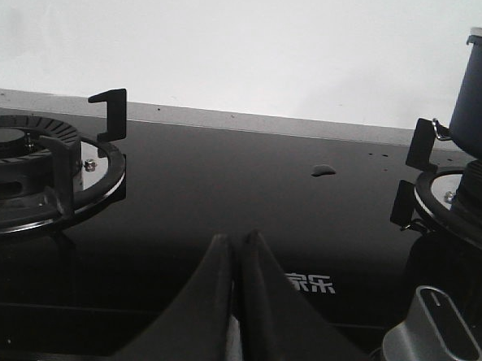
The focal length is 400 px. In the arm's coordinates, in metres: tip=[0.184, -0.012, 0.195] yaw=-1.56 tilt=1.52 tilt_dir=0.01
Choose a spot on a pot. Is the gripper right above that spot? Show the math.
Pot: at (476, 93)
Spot straight below the gripper: below the image
Gap right in the image: about 0.176 m
Gap up in the image: about 0.192 m
Image right, in the arm's axes = (cos(yaw), sin(yaw)) = (cos(-1.56), sin(-1.56)) = (0.011, -1.000)
Image up, in the arm's axes = (-sin(yaw), cos(yaw)) = (1.000, 0.011)
Move = gap right * image right + gap up * image up = 0.176 * (0.011, -1.000) + 0.192 * (1.000, 0.011) = (0.194, -0.174) m
Target = tip + move = (0.184, -0.012) + (0.194, -0.174) = (0.378, -0.186) m
Length of the move = sqrt(0.194^2 + (-0.174)^2) = 0.261 m
Lined up (within 0.02 m)? 0.261 >= 0.02, so no
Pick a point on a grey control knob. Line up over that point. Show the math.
Grey control knob: at (433, 328)
Spot straight below the gripper: below the image
Gap right in the image: about 0.089 m
Gap up in the image: about 0.034 m
Image right, in the arm's axes = (cos(yaw), sin(yaw)) = (cos(-1.56), sin(-1.56)) = (0.011, -1.000)
Image up, in the arm's axes = (-sin(yaw), cos(yaw)) = (1.000, 0.011)
Move = gap right * image right + gap up * image up = 0.089 * (0.011, -1.000) + 0.034 * (1.000, 0.011) = (0.035, -0.089) m
Target = tip + move = (0.184, -0.012) + (0.035, -0.089) = (0.219, -0.101) m
Length of the move = sqrt(0.035^2 + (-0.089)^2) = 0.096 m
Lined up to begin with (within 0.02 m)? 0.096 >= 0.02, so no
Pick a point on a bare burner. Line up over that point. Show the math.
Bare burner: at (15, 162)
Spot straight below the gripper: below the image
Gap right in the image: about -0.145 m
Gap up in the image: about 0.157 m
Image right, in the arm's axes = (cos(yaw), sin(yaw)) = (cos(-1.56), sin(-1.56)) = (0.011, -1.000)
Image up, in the arm's axes = (-sin(yaw), cos(yaw)) = (1.000, 0.011)
Move = gap right * image right + gap up * image up = -0.145 * (0.011, -1.000) + 0.157 * (1.000, 0.011) = (0.155, 0.147) m
Target = tip + move = (0.184, -0.012) + (0.155, 0.147) = (0.339, 0.135) m
Length of the move = sqrt(0.155^2 + 0.147^2) = 0.214 m
Lined up to begin with (within 0.02 m)? 0.214 >= 0.02, so no
